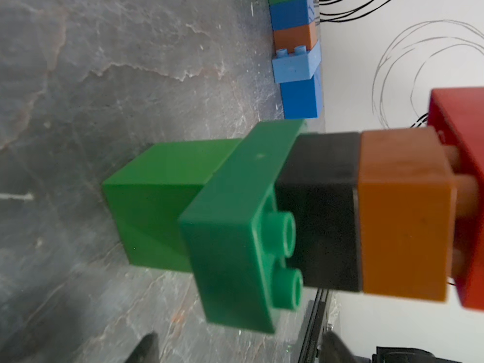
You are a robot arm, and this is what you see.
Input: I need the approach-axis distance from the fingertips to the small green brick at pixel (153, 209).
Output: That'd be 0.022 metres.
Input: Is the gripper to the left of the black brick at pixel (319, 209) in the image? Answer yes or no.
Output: Yes
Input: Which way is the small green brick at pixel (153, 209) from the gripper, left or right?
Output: Left, I think.
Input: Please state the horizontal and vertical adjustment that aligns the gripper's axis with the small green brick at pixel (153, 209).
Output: It's 0.026 metres to the left and 0.030 metres up.
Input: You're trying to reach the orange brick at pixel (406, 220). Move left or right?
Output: Right for the orange brick at pixel (406, 220).
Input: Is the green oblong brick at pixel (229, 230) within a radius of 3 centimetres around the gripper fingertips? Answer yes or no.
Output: No
